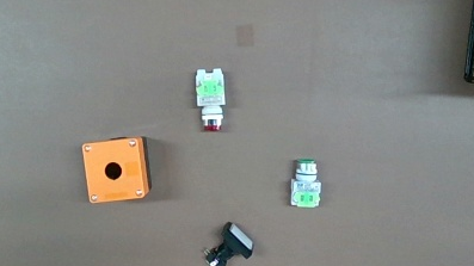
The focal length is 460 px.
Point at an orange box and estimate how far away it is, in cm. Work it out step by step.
Position in the image: (117, 175)
Edges: (86, 172), (147, 166)
Apparent span = √((147 - 86)² + (172 - 166)²) = 61 px
Actual span ≈ 7.8 cm
Distance from the camera = focal length · actual span / apparent span = 460 · 7.8 / 61 = 58.8 cm
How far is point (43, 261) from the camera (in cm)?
66.0
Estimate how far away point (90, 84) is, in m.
0.640
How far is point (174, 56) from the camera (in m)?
0.638
